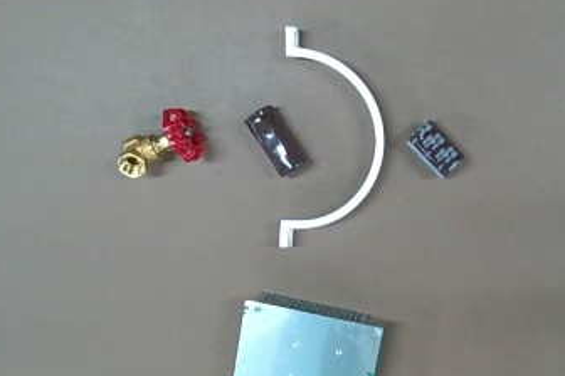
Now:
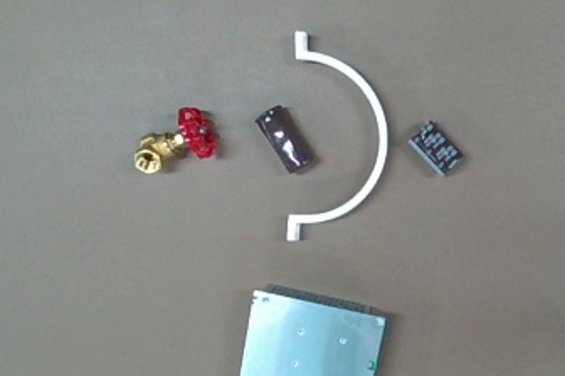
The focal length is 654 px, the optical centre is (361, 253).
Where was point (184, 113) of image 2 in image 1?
[169, 114]
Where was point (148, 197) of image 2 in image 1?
[133, 202]
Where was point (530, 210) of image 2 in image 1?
[535, 213]
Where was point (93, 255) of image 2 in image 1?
[78, 263]
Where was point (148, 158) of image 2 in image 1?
[132, 162]
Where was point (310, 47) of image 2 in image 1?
[301, 43]
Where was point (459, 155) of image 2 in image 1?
[460, 156]
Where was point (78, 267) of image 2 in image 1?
[62, 276]
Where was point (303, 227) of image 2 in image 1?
[296, 233]
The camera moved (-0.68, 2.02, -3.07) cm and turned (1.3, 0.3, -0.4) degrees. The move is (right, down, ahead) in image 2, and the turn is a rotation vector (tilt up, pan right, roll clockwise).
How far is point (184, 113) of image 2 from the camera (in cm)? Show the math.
Match in image 1: (169, 114)
Lens distortion: small
Corrected for the turn = (169, 114) rotated by (-1.3, -0.3, 0.4) degrees = (167, 128)
Shift in x = 167 - 184 = -17 px
Pixels from centre = 167 - 361 = -194 px
Depth = (focal length * move right - pixels from centre * move ahead) / shift = (654 * (-0.68) - (-194) * (-3.07)) / (-17) = (-444.72 - 595.58) / (-17) = -1040.3 / (-17) = 61.2 cm
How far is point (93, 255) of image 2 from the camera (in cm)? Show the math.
Match in image 1: (78, 263)
Lens distortion: small
Corrected for the turn = (78, 263) rotated by (-1.3, -0.3, 0.4) degrees = (74, 276)
Shift in y = 276 - 255 = 21 px
Pixels from centre = 276 - 253 = 23 px
Depth = (focal length * move down - pixels from centre * move ahead) / shift = (654 * 2.02 - 23 * (-3.07)) / 21 = (1321.08 - (-70.61)) / 21 = 1391.69 / 21 = 66.3 cm
